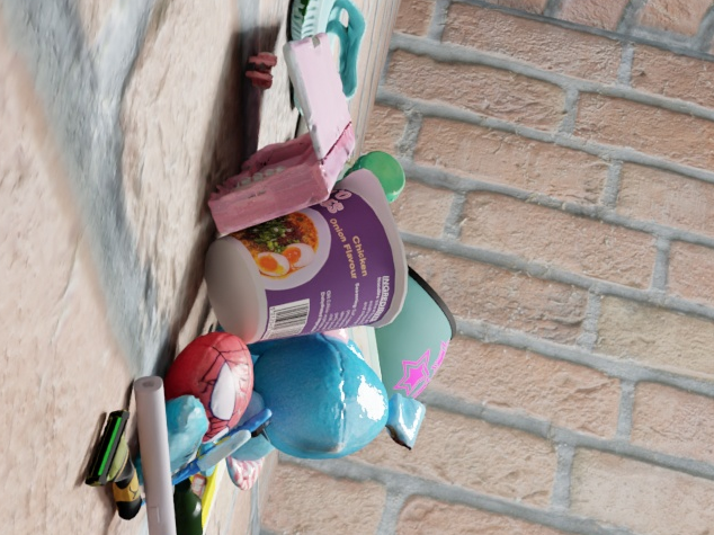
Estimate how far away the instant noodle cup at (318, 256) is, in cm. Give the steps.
Endpoints: (211, 308), (402, 240)
Actual size ≈ 15.8 cm
Size in pixels = sqrt((402 - 211)^2 + (308 - 240)^2) = 203 px
Focal length ≈ 1030 px
Depth = focal length * actual size / size in pixels = 1030 * 15.8 / 203 = 80.2 cm
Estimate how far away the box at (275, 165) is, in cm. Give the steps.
Endpoints: (325, 33), (223, 236)
Actual size ≈ 18.0 cm
Size in pixels = sqrt((325 - 223)^2 + (236 - 33)^2) = 227 px
Depth = focal length * actual size / size in pixels = 1030 * 18.0 / 227 = 81.7 cm
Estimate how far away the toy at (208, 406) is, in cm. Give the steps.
Endpoints: (227, 333), (172, 474)
Actual size ≈ 10.8 cm
Size in pixels = sqrt((227 - 172)^2 + (474 - 333)^2) = 151 px
Depth = focal length * actual size / size in pixels = 1030 * 10.8 / 151 = 73.7 cm
